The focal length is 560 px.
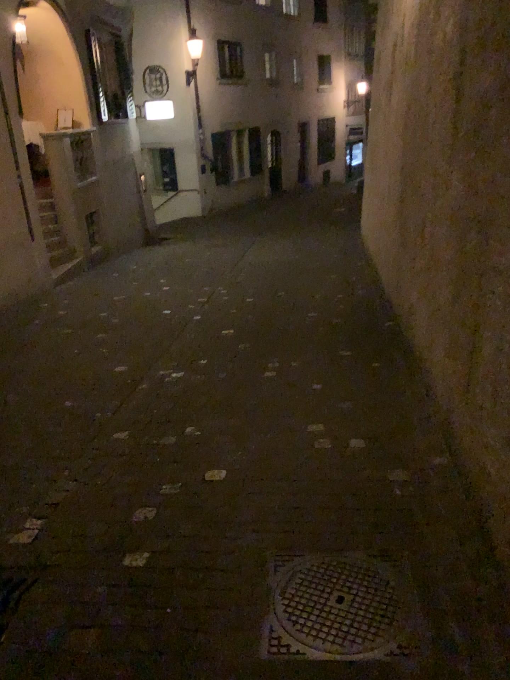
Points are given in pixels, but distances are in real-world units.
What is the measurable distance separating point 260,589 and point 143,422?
171cm

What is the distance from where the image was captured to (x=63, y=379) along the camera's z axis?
4266mm

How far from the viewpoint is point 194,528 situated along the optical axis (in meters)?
2.36

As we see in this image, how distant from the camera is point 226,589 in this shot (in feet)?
6.55

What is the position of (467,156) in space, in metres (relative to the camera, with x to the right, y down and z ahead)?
(0.92, -0.76, 2.42)

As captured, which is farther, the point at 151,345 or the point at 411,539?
the point at 151,345

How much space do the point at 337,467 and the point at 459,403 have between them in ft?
2.30

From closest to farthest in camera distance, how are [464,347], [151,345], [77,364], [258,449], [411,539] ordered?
[411,539], [464,347], [258,449], [77,364], [151,345]

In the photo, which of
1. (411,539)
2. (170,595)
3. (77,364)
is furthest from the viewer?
(77,364)

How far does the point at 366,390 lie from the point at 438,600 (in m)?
1.89

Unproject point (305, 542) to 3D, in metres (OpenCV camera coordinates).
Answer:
(0.20, 0.83, 2.23)

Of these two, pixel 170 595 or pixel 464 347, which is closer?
pixel 170 595

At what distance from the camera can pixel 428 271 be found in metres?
3.49

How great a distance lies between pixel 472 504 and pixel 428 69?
282cm

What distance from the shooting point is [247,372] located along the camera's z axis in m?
4.23

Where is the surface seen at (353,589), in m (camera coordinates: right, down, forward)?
(0.35, 0.90, 1.96)

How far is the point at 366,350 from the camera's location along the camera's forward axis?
4.45m

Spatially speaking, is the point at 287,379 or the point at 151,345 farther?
the point at 151,345

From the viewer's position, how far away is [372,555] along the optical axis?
2.13m

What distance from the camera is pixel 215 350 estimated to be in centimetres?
478

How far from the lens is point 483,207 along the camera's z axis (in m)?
2.16

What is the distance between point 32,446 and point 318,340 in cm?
250

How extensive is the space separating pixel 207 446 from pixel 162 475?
1.19 feet
